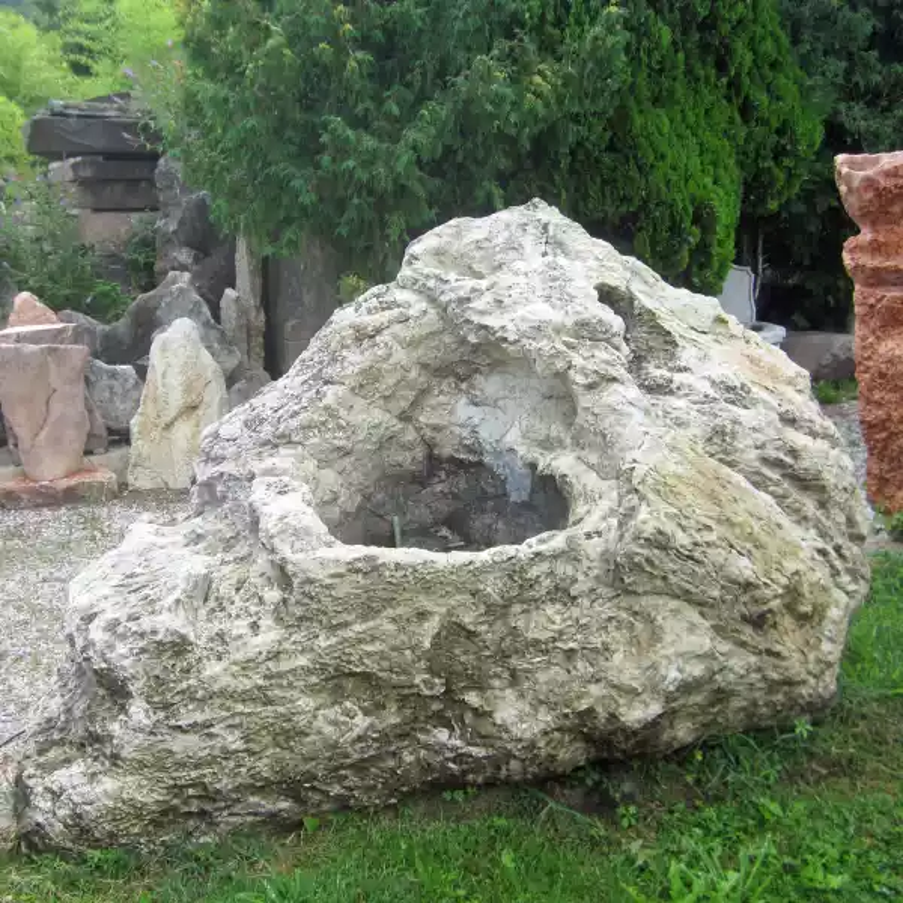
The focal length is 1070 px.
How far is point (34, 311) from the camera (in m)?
7.480
